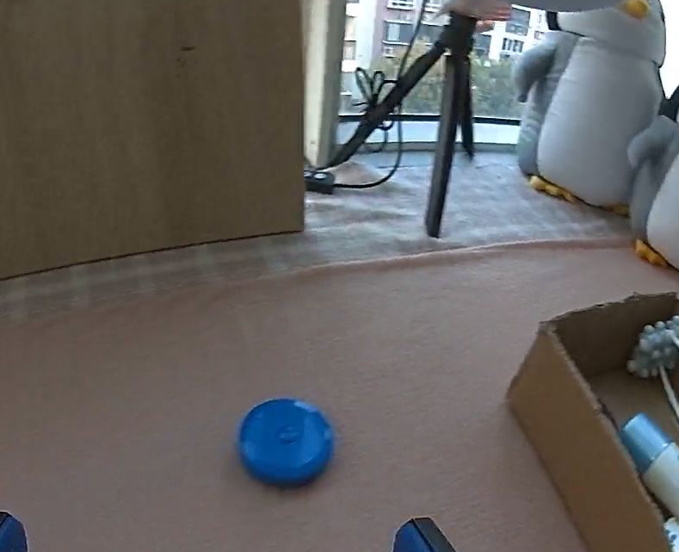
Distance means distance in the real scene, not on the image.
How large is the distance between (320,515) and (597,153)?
46.9cm

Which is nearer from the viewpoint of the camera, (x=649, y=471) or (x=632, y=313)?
(x=649, y=471)

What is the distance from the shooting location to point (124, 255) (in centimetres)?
37.2

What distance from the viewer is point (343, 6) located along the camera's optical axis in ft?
1.420

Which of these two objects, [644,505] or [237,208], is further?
[237,208]

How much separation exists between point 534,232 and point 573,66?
190 millimetres

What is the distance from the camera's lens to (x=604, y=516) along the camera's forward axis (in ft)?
0.761

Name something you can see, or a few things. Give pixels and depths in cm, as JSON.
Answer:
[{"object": "cardboard box", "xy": [564, 425], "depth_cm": 26.3}]

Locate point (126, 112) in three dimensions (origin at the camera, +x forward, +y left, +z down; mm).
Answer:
(326, 136, -115)

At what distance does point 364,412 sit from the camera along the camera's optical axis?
0.294 metres

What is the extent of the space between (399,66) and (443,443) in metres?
0.313

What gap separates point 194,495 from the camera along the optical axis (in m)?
0.237

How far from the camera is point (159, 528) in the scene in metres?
0.220

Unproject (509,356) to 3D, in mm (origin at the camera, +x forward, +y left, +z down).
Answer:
(349, -118, 50)

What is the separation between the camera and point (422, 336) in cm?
35.0

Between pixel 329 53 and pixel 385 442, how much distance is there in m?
0.336

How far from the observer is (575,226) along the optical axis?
1.688ft
